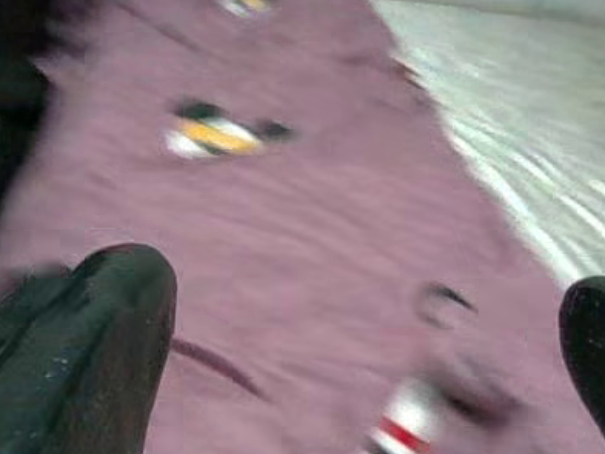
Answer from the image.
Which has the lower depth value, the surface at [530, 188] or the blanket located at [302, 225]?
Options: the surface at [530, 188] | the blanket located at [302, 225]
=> the blanket located at [302, 225]
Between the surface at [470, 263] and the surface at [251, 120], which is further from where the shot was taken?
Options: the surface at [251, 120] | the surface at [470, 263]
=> the surface at [251, 120]
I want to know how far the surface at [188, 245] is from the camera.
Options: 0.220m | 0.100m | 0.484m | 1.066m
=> 0.484m
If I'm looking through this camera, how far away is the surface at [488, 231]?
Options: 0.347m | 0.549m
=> 0.549m
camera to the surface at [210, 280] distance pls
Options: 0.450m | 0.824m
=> 0.450m
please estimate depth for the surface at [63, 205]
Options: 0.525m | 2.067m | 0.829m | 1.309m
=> 0.525m
